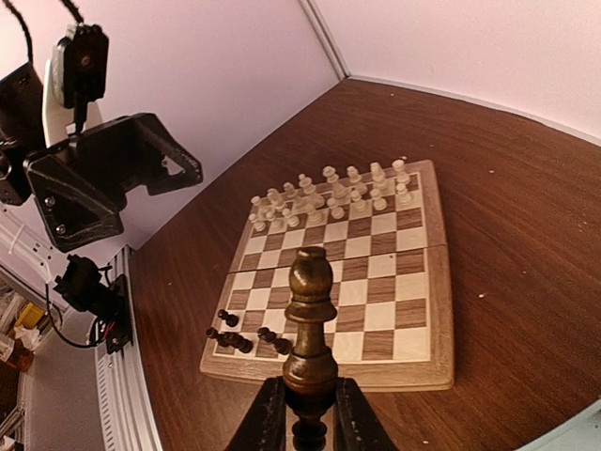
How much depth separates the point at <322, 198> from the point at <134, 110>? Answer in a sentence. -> The gap is 0.159 metres.
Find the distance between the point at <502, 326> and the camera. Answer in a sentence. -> I'd say 0.251 metres.
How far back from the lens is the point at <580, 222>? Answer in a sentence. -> The camera is 0.263 metres from the point at <580, 222>.
